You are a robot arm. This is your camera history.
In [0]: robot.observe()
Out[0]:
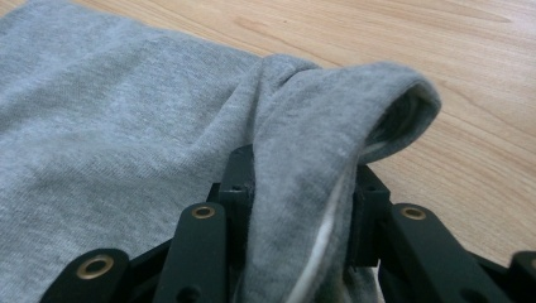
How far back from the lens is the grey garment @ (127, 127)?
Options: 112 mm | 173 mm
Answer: 112 mm
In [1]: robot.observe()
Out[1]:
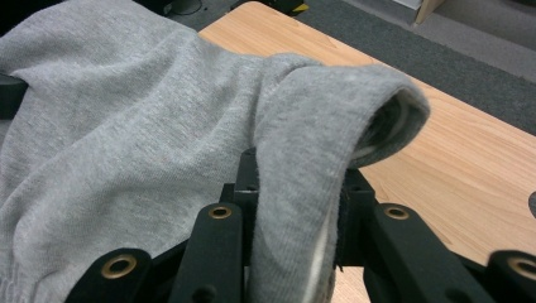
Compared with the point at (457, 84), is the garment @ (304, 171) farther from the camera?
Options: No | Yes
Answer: No
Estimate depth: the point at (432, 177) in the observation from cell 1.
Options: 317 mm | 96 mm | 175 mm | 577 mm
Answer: 317 mm
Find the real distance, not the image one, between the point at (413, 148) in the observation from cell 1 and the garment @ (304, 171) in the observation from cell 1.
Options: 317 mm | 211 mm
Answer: 317 mm
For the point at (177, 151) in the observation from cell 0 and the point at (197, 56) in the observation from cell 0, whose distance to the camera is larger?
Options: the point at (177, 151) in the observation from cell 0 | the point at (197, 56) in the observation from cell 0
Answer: the point at (197, 56) in the observation from cell 0
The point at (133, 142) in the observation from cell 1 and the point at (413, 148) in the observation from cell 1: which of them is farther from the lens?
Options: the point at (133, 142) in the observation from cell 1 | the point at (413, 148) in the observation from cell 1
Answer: the point at (413, 148) in the observation from cell 1
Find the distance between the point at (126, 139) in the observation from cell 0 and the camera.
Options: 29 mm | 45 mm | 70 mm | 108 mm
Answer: 108 mm
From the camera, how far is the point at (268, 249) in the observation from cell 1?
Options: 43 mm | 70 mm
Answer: 70 mm
